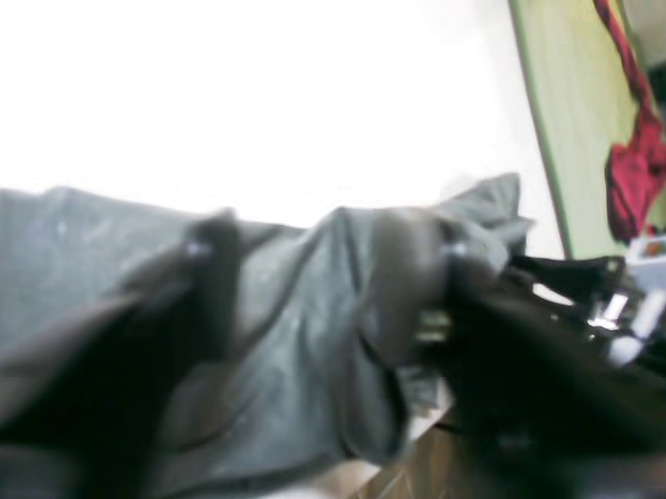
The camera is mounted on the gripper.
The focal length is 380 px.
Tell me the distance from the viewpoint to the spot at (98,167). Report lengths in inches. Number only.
6.5
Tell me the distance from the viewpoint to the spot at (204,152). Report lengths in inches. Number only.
8.0
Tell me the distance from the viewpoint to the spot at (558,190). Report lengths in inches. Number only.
20.8
